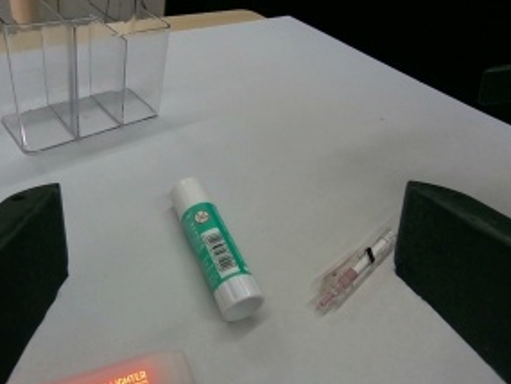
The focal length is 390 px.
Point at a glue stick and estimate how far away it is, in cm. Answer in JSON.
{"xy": [230, 282], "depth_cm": 21.1}
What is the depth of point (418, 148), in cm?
40.6
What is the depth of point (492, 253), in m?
0.07
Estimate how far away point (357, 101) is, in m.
0.47
